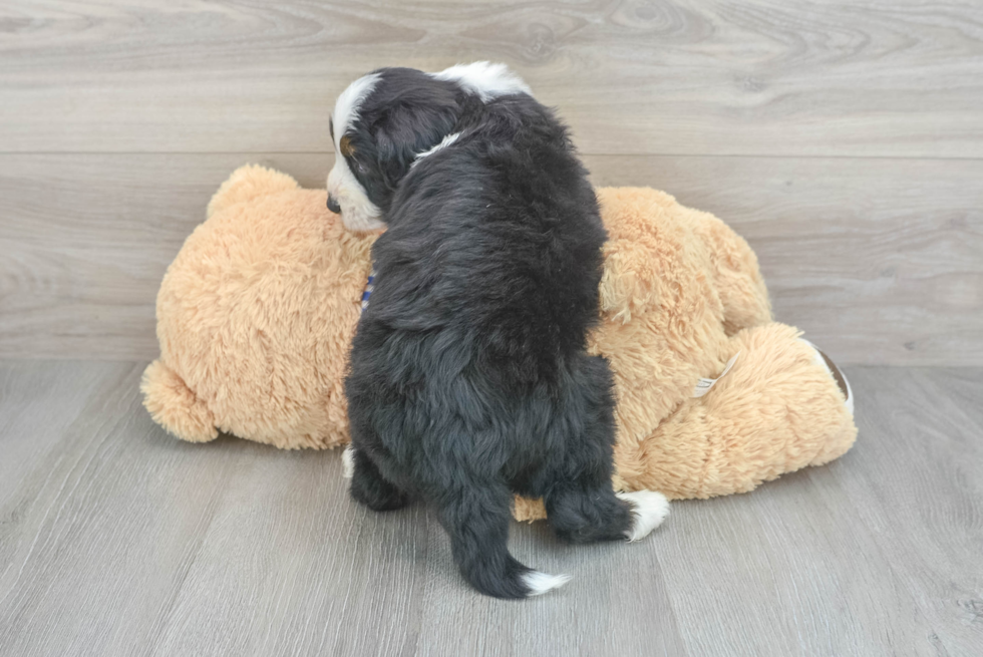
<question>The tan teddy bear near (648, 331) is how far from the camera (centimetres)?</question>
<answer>roughly 65.8cm</answer>
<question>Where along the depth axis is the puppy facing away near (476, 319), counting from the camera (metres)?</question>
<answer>roughly 0.558m</answer>
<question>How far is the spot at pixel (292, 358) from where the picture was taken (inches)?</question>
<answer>roughly 28.1in</answer>
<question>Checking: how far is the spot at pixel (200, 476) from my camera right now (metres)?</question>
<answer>roughly 0.722m</answer>
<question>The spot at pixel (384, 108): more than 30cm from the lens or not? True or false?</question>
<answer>true</answer>
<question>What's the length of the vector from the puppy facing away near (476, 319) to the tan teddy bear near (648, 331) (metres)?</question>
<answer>roughly 0.152m</answer>
